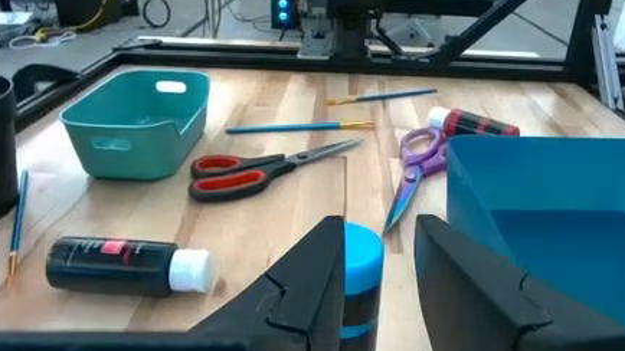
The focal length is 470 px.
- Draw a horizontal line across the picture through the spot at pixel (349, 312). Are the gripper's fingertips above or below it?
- above
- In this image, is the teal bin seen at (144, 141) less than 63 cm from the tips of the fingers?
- yes
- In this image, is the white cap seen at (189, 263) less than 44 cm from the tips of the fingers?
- yes
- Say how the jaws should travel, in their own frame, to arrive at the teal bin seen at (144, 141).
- 17.8 cm left, 7.3 cm down and 28.1 cm forward
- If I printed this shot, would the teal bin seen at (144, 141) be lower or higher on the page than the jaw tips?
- higher
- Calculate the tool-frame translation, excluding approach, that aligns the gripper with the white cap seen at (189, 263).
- 10.5 cm left and 11.1 cm down
